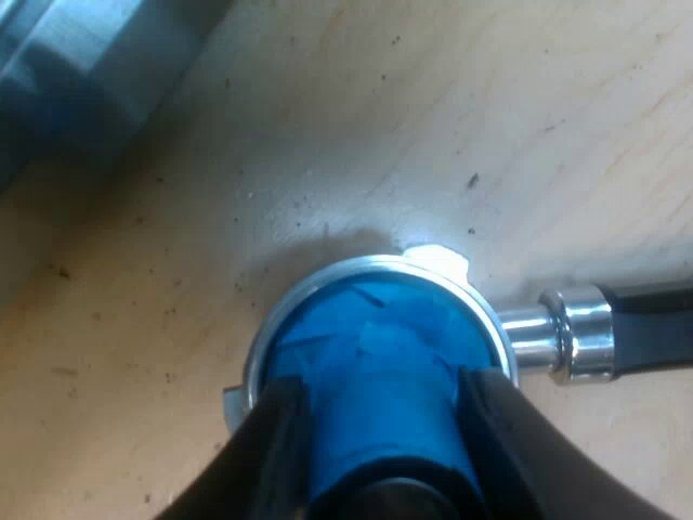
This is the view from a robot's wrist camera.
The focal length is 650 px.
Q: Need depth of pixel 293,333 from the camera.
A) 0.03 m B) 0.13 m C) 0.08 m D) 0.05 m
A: B
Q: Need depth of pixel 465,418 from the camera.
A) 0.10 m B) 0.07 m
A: A
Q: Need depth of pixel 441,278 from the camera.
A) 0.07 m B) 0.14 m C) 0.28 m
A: B
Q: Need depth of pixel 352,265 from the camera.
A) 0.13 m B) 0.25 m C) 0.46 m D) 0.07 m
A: A
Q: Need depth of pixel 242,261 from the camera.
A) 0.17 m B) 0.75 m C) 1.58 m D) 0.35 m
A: A
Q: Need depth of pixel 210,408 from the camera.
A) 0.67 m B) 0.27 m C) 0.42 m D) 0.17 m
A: D
